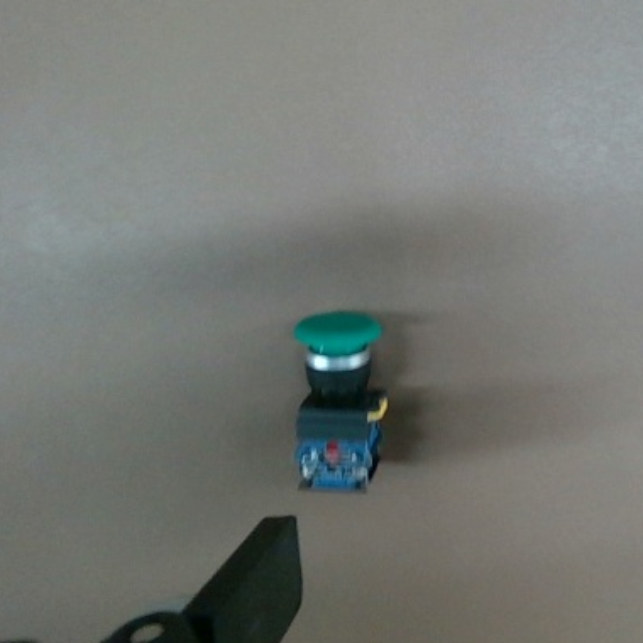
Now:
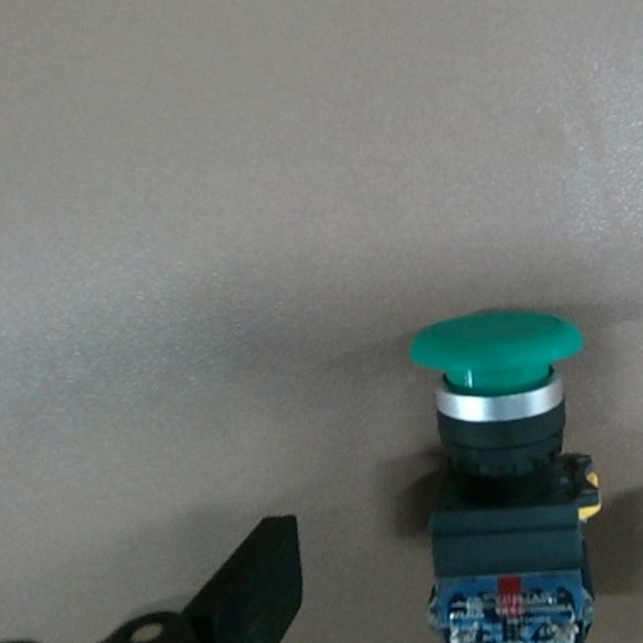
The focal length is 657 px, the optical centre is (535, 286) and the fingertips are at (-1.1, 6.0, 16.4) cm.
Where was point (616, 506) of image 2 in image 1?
[394, 412]
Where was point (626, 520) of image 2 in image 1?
[399, 419]
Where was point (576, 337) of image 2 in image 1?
[380, 330]
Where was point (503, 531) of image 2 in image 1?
[332, 420]
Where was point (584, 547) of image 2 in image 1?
[379, 434]
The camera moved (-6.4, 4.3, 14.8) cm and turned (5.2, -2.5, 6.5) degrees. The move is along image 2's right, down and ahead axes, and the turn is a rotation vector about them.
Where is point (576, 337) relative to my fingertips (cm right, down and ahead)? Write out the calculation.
Match in image 1: (380, 330)
Lens distortion: small
Corrected for the turn = (380, 330) rotated by (-5.2, 2.5, -6.5) degrees = (418, 405)
Shift in x = 418 − 576 = -158 px
Pixels from centre = 418 − 535 = -117 px
Depth = (focal length × move right − pixels from centre × move ahead) / shift = (657 × (-6.4) − (-117) × 14.8) / (-158) = (-4204.8 − (-1731.6)) / (-158) = -2473.2 / (-158) = 15.7 cm
Right of the camera = (x − centre x) × depth / focal length = (576 − 535) × 15.7 / 657 = 1.0 cm
Down from the camera = (y − centre y) × depth / focal length = (337 − 286) × 15.7 / 657 = 1.2 cm
From the fingertips = (right, down, depth) − fingertips = (1.0, 1.2, 15.7) − (-1.1, 6.0, 16.4) = (2.1, -4.8, -0.7) cm
Is that point where the fingertips would close? no
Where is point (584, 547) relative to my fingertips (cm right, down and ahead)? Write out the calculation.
Match in image 1: (379, 434)
Lens distortion: small
Corrected for the turn = (379, 434) rotated by (-5.2, 2.5, -6.5) degrees = (427, 512)
Shift in x = 427 − 584 = -157 px
Pixels from centre = 427 − 535 = -108 px
Depth = (focal length × move right − pixels from centre × move ahead) / shift = (657 × (-6.4) − (-108) × 14.8) / (-157) = (-4204.8 − (-1598.4)) / (-157) = -2606.4 / (-157) = 16.6 cm
Right of the camera = (x − centre x) × depth / focal length = (584 − 535) × 16.6 / 657 = 1.2 cm
Down from the camera = (y − centre y) × depth / focal length = (547 − 286) × 16.6 / 657 = 6.6 cm
From the fingertips = (right, down, depth) − fingertips = (1.2, 6.6, 16.6) − (-1.1, 6.0, 16.4) = (2.3, 0.6, 0.2) cm
Is that point where the fingertips would close? maybe
